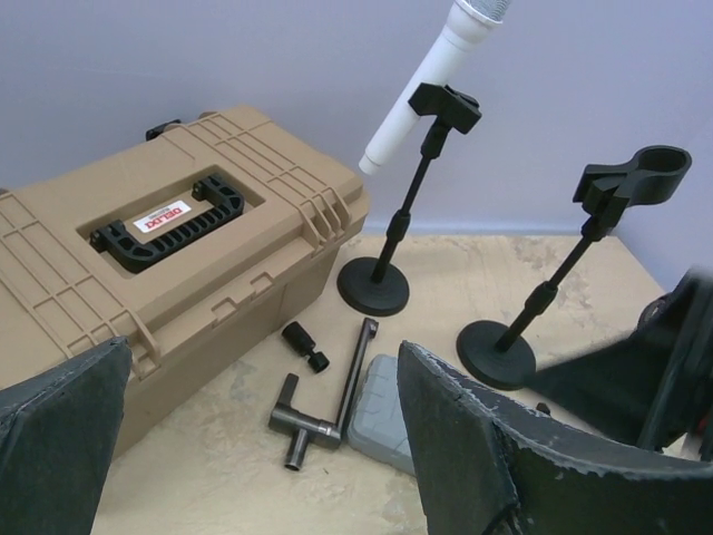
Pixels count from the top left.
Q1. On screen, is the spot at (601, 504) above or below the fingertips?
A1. Below.

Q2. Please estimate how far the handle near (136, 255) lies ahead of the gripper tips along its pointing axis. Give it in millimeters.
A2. 210 mm.

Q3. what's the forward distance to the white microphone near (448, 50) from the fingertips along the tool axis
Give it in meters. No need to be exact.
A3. 0.38 m.

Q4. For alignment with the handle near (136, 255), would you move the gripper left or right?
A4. Left.

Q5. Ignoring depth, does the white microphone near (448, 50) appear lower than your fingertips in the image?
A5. No.

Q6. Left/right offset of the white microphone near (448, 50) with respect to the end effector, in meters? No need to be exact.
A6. Right by 0.16 m.

